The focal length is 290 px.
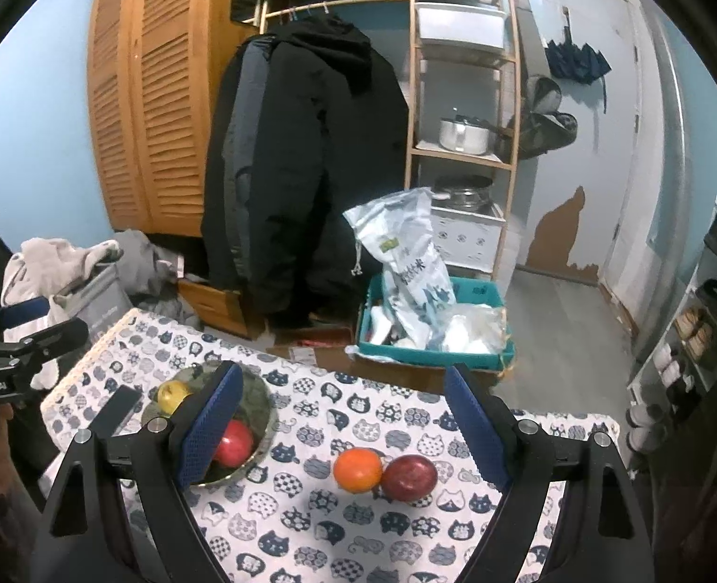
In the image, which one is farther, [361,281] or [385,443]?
[361,281]

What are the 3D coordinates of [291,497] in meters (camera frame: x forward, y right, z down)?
(0.315, -0.086, 0.279)

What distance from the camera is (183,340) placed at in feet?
1.785

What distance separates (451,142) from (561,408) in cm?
97.2

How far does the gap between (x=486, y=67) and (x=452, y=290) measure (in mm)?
777

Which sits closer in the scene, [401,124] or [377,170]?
[377,170]

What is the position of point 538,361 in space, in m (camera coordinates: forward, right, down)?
(1.006, 0.741, 0.287)

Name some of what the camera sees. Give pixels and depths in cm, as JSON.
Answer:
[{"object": "counter", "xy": [310, 527], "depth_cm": 28.7}, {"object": "yellow fruit", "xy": [173, 394], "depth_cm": 37.8}, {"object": "bowl", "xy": [262, 409], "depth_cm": 43.1}, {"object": "dark red plum-coloured fruit", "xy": [409, 478], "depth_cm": 31.2}, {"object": "red apple", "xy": [236, 443], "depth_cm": 33.4}]

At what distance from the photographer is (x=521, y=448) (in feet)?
0.218

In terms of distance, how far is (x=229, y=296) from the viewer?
94.6 centimetres

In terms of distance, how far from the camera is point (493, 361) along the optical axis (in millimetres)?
570

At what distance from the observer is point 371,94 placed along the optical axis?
0.694m

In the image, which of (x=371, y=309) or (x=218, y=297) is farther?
(x=218, y=297)

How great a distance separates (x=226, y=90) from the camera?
560mm

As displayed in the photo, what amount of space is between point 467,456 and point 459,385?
0.379m

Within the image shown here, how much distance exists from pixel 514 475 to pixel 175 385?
0.491 m

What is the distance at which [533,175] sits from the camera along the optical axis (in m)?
0.882

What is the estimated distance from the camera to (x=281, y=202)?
59.0cm
